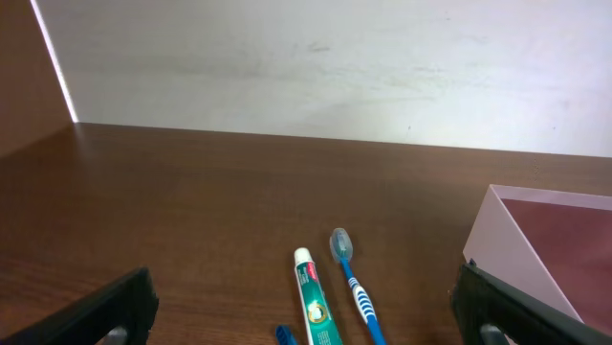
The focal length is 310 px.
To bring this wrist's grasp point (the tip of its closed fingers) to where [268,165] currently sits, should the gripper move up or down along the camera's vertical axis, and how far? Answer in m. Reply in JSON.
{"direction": "up", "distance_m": 0.047}

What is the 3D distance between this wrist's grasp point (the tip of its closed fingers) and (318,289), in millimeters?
196

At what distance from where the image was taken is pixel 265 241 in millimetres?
360

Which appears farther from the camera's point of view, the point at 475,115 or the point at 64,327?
the point at 475,115

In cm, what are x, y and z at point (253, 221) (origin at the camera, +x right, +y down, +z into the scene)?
(-6.6, 6.1, 39.1)

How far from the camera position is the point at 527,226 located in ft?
1.049

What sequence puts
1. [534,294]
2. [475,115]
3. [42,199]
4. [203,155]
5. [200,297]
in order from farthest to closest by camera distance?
[475,115] > [203,155] > [42,199] > [200,297] > [534,294]

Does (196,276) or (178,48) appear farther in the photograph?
(178,48)

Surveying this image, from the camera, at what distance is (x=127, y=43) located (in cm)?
57.4

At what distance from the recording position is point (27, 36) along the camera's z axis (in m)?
0.551

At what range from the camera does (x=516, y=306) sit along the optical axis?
6.8cm

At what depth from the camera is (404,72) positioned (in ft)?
1.816

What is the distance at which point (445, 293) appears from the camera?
303 mm

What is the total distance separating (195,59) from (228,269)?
42.3 centimetres

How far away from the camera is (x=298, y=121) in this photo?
0.619 meters

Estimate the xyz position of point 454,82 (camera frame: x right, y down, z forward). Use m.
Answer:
(0.266, -0.162, 0.554)

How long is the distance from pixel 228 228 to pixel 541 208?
340 mm

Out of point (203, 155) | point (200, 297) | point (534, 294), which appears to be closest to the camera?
point (534, 294)

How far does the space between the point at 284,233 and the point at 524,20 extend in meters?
0.509

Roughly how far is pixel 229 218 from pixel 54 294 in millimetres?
183

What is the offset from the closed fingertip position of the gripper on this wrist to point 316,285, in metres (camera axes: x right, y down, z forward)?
(0.010, 0.067, 0.186)

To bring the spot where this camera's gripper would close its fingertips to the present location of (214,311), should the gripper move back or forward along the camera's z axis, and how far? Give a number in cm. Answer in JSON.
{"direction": "forward", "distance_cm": 18.2}

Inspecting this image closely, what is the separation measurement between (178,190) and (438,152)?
461mm

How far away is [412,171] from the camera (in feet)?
1.716

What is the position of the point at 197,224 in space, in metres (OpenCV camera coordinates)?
(-0.134, 0.063, 0.381)

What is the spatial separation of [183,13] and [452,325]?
23.70 inches

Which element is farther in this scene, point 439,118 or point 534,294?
point 439,118
